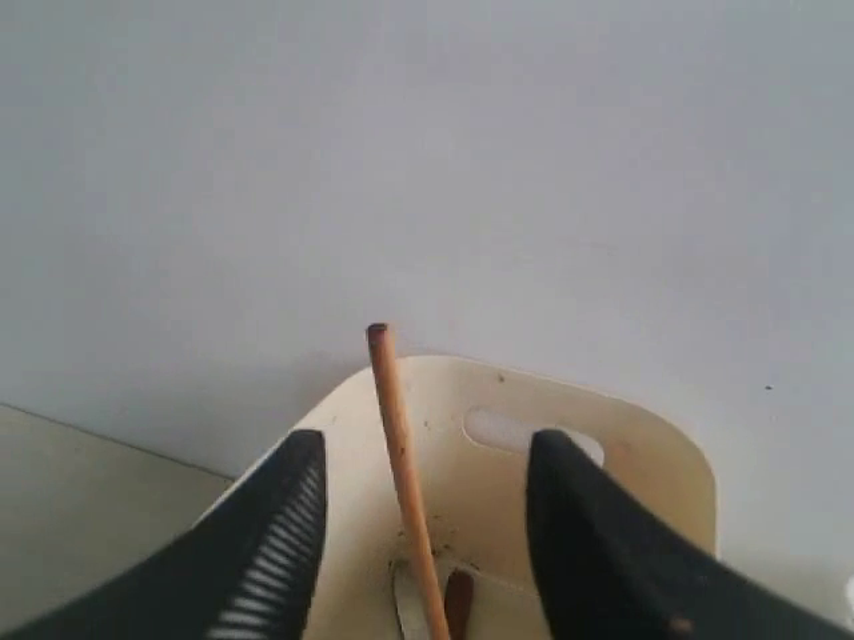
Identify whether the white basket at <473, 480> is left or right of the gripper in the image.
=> Right
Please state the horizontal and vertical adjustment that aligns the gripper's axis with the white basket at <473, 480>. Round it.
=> 1 inch right, 6 inches down
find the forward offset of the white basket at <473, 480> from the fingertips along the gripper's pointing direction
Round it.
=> 9 inches
